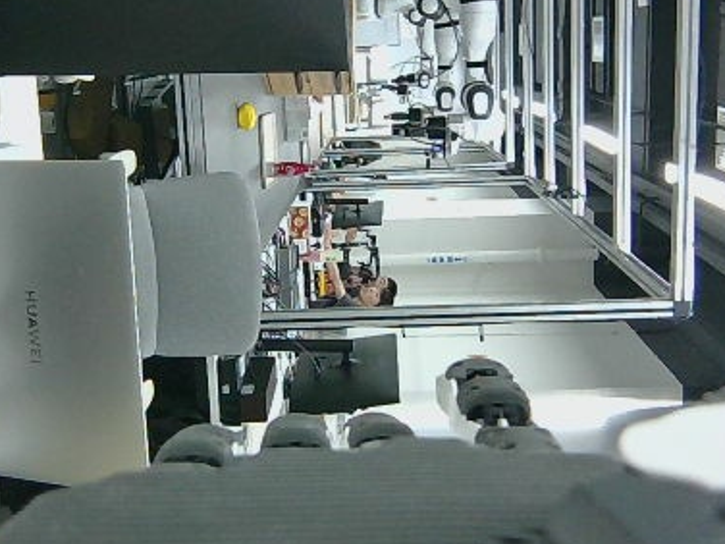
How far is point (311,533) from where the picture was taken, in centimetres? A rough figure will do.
10 centimetres
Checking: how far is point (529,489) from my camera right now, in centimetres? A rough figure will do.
10 centimetres
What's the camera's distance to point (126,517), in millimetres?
104 millimetres
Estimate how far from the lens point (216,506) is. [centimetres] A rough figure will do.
10 centimetres
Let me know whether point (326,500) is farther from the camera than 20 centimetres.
no
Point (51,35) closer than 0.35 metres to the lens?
no
